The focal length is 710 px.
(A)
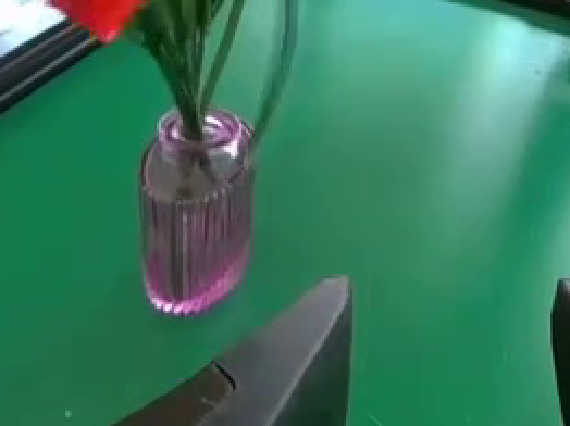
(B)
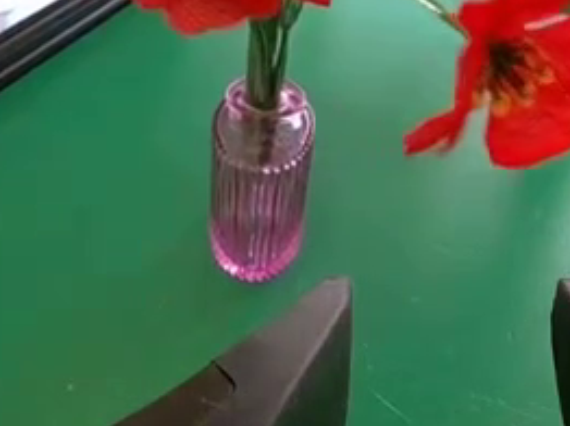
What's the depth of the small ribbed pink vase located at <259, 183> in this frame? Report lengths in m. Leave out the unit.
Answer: 0.294
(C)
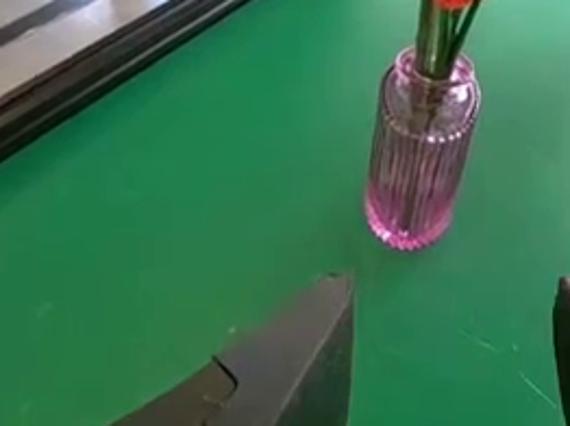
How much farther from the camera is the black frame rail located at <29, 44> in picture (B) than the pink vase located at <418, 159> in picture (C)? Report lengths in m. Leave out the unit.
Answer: 0.126
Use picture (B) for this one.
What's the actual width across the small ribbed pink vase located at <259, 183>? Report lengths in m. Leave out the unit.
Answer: 0.041
